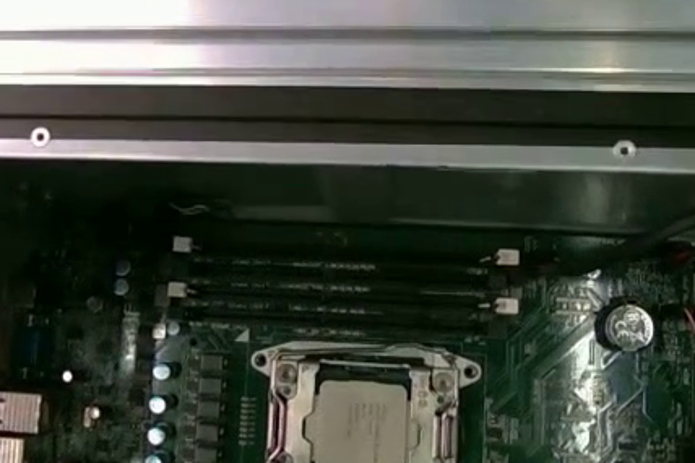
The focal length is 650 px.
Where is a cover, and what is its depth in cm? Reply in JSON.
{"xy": [284, 426], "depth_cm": 28.6}
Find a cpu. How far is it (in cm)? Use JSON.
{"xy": [362, 419], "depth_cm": 28.0}
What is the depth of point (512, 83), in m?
0.326
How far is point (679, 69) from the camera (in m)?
0.316
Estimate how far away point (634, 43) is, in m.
0.319
